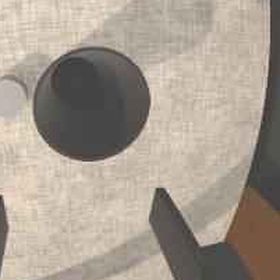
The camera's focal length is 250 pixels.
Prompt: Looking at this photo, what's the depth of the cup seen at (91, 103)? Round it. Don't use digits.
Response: Twenty-seven centimetres

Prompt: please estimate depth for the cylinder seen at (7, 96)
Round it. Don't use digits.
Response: Twenty-two centimetres

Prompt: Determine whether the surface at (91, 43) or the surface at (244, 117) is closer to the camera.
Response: The surface at (91, 43)

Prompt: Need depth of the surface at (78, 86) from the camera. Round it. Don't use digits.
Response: Twenty-six centimetres

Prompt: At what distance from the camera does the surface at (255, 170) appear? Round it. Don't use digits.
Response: One hundred fifty-two centimetres

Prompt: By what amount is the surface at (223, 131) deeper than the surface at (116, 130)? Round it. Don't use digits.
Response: Sixteen centimetres

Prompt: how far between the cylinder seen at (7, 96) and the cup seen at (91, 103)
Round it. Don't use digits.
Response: Nine centimetres

